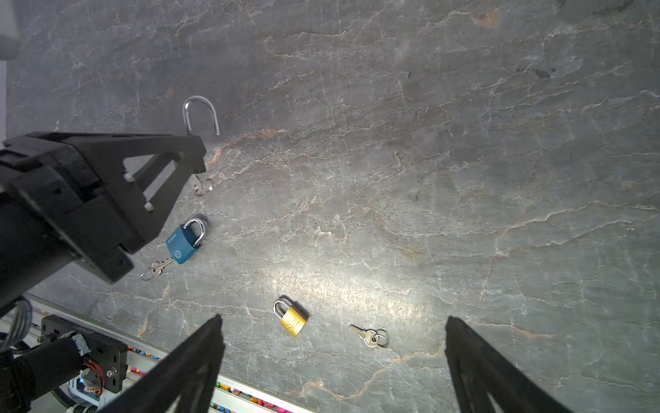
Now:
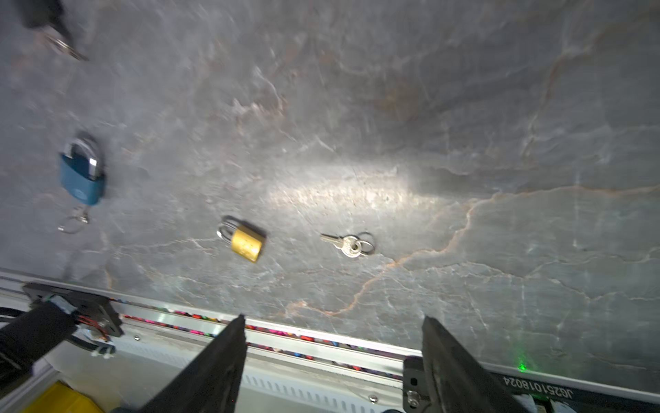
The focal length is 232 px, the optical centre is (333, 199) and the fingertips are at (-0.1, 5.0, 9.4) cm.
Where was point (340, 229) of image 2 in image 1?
[365, 323]
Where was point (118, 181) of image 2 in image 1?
[209, 251]
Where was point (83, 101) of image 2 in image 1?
[214, 199]
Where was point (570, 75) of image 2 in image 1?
[500, 264]
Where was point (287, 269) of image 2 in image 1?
[316, 349]
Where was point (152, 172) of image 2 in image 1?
[240, 252]
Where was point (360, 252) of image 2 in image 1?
[376, 344]
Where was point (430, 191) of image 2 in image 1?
[428, 309]
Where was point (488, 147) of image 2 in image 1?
[462, 290]
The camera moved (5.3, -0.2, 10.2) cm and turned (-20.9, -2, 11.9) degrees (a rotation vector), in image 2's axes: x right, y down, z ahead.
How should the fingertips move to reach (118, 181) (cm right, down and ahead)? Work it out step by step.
Match in image 1: (209, 251)
Lens distortion: small
Corrected for the turn = (209, 251) rotated by (20.9, 2, -11.9) degrees = (227, 188)
Parallax in x = 227 - 118 = 109 px
Pixels from centre = 227 - 333 = -106 px
Depth = (focal length * move right - pixels from centre * move ahead) / parallax = (232 * 5.3 - (-106) * 10.2) / 109 = (1229.6 - (-1081.2)) / 109 = 2310.8 / 109 = 21.2 cm
Right of the camera ≈ -19.8 cm
Down from the camera ≈ -1.5 cm
Offset = (right, down, depth) - fingertips = (-19.8, -1.5, 21.2) - (-0.1, 5.0, 9.4) = (-19.7, -6.5, 11.8) cm
Would closing now pinch that exact spot? no
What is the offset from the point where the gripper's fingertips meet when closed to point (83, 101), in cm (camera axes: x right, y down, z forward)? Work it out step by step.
Match in image 1: (214, 199)
Lens distortion: small
Corrected for the turn = (214, 199) rotated by (20.9, 2, -11.9) degrees = (212, 137)
Parallax in x = 212 - 83 = 129 px
Pixels from centre = 212 - 333 = -121 px
Depth = (focal length * move right - pixels from centre * move ahead) / parallax = (232 * 5.3 - (-121) * 10.2) / 129 = (1229.6 - (-1234.2)) / 129 = 2463.8 / 129 = 19.1 cm
Right of the camera ≈ -20.8 cm
Down from the camera ≈ -7.5 cm
Offset = (right, down, depth) - fingertips = (-20.8, -7.5, 19.1) - (-0.1, 5.0, 9.4) = (-20.7, -12.5, 9.7) cm
Would closing now pinch that exact spot? no
